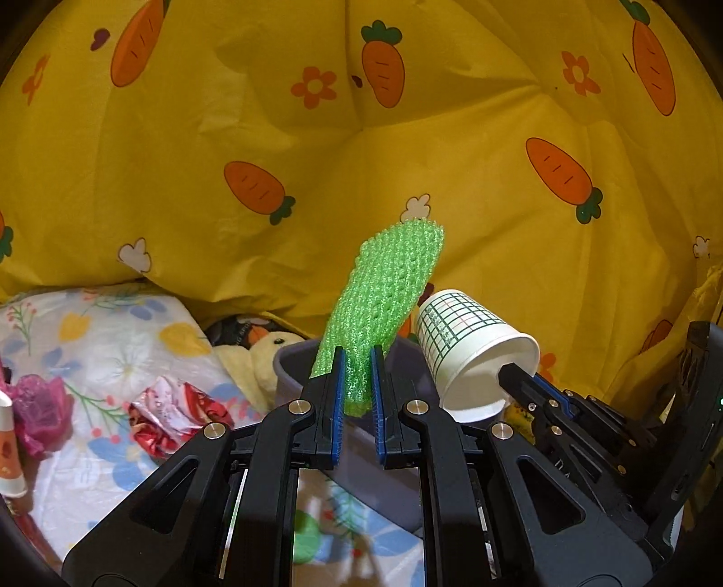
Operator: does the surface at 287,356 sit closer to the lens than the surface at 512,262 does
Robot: yes
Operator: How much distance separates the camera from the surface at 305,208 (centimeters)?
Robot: 55 cm
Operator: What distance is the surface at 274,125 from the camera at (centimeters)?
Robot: 42 cm
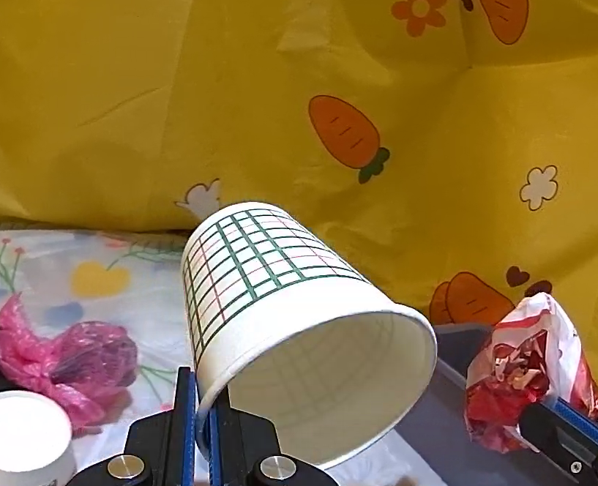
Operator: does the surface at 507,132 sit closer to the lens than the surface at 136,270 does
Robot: no
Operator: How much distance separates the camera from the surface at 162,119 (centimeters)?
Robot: 41 cm
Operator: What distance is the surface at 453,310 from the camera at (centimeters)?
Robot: 67 cm
